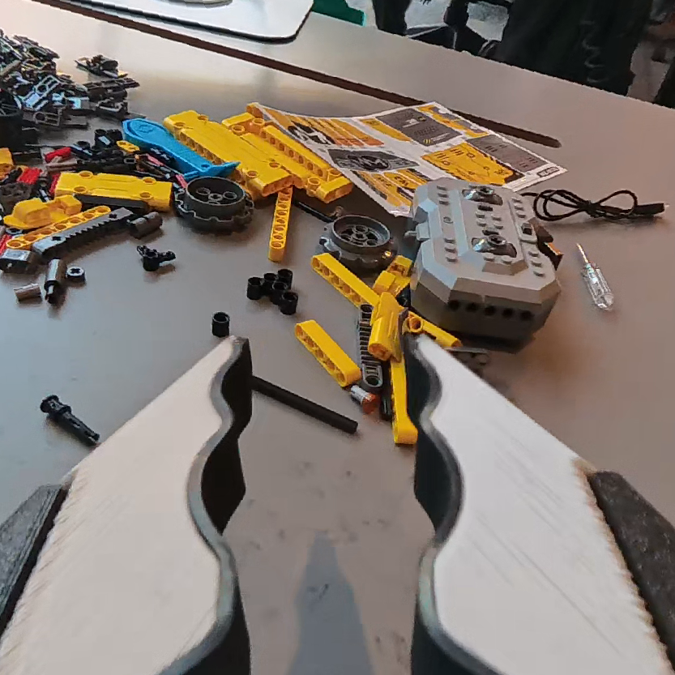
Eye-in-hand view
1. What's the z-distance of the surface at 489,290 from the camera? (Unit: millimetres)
about 286 mm
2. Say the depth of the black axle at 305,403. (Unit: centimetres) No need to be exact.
about 25 cm
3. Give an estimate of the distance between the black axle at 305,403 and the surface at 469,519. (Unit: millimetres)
about 170 mm
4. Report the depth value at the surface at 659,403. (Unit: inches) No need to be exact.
about 12 in
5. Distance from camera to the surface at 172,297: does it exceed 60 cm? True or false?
false
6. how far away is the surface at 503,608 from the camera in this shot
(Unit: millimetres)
about 72 mm
